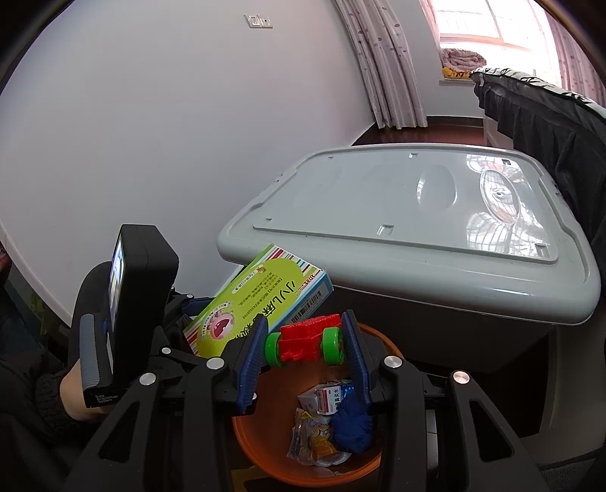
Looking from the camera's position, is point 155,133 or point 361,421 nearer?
point 361,421

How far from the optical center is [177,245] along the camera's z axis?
2.007ft

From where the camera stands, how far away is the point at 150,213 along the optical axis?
0.523 meters

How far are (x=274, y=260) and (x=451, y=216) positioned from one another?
247 mm

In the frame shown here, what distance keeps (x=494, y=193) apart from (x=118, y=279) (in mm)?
459

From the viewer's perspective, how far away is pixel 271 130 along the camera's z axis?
835 millimetres

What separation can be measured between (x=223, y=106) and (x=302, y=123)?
1.549ft

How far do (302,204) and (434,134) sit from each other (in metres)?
1.706

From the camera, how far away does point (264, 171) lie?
2.794 ft

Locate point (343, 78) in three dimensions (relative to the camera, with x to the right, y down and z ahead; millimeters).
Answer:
(271, -1311, 1248)

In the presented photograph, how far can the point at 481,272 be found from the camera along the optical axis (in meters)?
0.195

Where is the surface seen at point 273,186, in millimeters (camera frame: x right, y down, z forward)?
(-79, -188, 543)

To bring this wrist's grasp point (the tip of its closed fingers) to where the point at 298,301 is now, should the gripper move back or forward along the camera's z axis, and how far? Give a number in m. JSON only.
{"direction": "forward", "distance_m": 0.062}

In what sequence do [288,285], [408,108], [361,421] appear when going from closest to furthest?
[288,285]
[361,421]
[408,108]

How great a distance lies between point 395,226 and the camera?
11.65 inches

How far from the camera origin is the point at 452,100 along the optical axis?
1.358m

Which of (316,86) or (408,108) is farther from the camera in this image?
(408,108)

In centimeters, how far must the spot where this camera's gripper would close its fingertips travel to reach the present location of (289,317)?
6.1

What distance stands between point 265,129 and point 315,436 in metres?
0.979

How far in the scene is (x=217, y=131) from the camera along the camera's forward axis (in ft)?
2.100

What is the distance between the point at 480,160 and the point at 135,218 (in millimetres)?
840

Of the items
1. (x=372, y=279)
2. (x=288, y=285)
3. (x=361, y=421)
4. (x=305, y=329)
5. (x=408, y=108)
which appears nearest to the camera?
(x=305, y=329)

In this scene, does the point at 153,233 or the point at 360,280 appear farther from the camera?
the point at 360,280

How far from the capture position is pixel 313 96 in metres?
1.015

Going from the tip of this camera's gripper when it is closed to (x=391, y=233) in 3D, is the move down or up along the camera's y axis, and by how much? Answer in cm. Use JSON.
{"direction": "up", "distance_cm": 7.5}

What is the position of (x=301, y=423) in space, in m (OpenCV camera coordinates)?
(-0.007, 0.291, 0.350)

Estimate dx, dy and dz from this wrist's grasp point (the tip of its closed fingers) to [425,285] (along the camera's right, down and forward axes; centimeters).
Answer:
(12.3, -1.4, 8.9)
